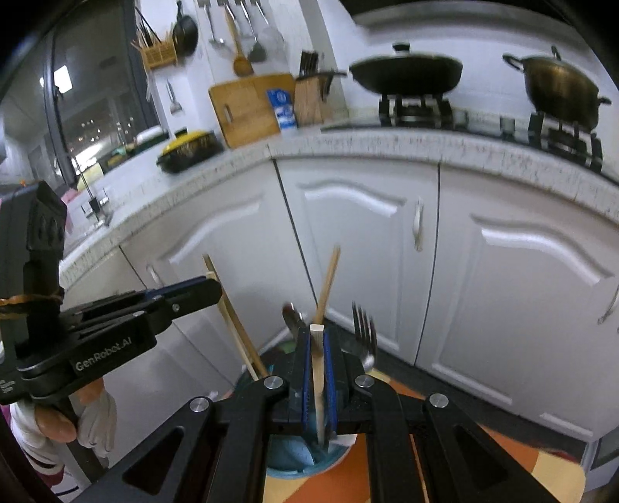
Figure out whether point (144, 329) or point (243, 163) is nearer the camera.
Options: point (144, 329) | point (243, 163)
point (144, 329)
which one closer to camera, point (173, 173) or point (441, 151)?
Options: point (173, 173) | point (441, 151)
point (441, 151)
Between point (144, 329) and point (173, 173), what's the distance?
Options: 0.892 m | 1.443 m | 3.776 m | 2.334 m
0.892 m
Can you see whether point (127, 152) or point (453, 280) is farther from the camera?
Options: point (127, 152) | point (453, 280)
point (127, 152)
Estimate the distance from the camera to point (188, 87).
Options: 1.458 m | 0.720 m
0.720 m
How distant is point (127, 152) from point (188, 87)?
Options: 0.399 m | 0.780 m
0.399 m
